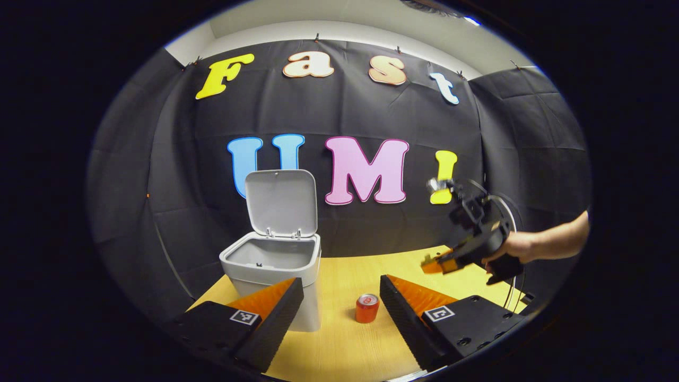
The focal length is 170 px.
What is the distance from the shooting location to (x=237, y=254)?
12.75 inches

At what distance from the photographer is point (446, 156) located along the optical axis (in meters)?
0.696

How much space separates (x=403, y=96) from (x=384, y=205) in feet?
1.881

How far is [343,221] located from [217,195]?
596 mm

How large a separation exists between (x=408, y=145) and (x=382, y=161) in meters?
0.150

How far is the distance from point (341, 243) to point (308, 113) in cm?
66.6

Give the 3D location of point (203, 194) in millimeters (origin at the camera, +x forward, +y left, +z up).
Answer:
(612, 645, 8)

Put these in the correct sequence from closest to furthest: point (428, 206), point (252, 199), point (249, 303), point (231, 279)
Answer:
point (249, 303) < point (231, 279) < point (252, 199) < point (428, 206)

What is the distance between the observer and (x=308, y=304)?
0.273 m

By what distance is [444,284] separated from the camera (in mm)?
491

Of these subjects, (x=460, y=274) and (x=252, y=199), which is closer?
(x=252, y=199)

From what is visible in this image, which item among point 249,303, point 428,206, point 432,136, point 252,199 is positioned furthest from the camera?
point 428,206

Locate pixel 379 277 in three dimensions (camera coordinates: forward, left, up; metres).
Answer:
(0.609, -0.162, -0.382)

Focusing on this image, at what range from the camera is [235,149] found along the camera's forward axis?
58.0 cm

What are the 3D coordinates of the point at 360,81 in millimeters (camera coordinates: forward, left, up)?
(568, -88, 559)

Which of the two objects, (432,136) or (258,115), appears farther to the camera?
(432,136)

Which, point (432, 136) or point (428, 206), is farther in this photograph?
point (428, 206)

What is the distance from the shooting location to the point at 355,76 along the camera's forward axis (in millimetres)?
559

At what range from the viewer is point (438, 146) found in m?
0.678

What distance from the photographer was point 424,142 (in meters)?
0.667

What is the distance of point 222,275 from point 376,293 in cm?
84.9

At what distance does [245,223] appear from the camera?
2.234 ft

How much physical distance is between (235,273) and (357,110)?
719mm
